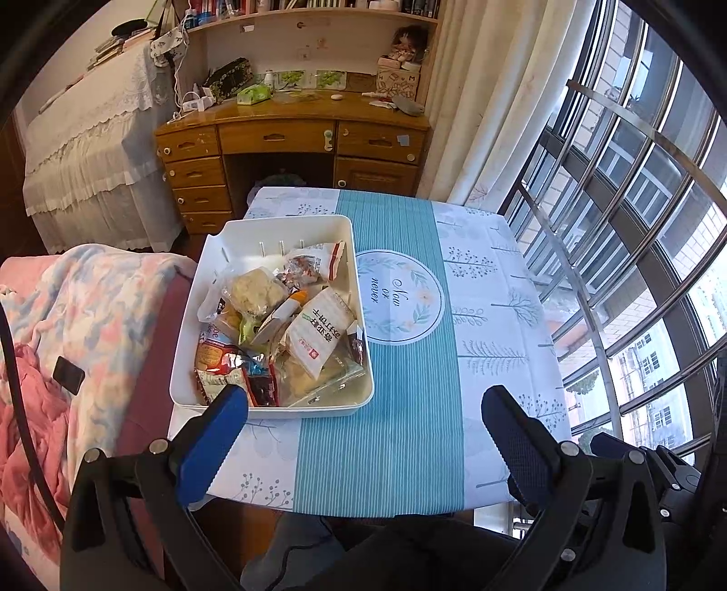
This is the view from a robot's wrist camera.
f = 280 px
Q: how far is point column 266, row 165 from point column 240, row 278 in real life
Give it in cm. Number only.
A: 130.7
Q: Estimate the real-world distance between point column 175, row 460 and point column 218, row 377. Give it in cm. Number only.
A: 27.9
Q: Which is more close to camera, point column 266, row 165 or point column 240, row 278?
A: point column 240, row 278
Q: How far off is point column 354, row 77 from point column 417, row 327 (cm)? Number only.
A: 136.8
Q: So how far away from us is point column 354, row 77 in this picture (cm)? Number only.
A: 107.5
Q: Does the camera see point column 175, row 460 at a greater distance than point column 417, row 327? Write 1 for yes and 0 for no.
A: 0
Q: What's the distance to point column 218, row 377 from the camera position (cm)? Number only.
A: 31.2
Q: From where this photo was taken, how far away is point column 356, row 178 (cm)? Number only.
A: 107.0
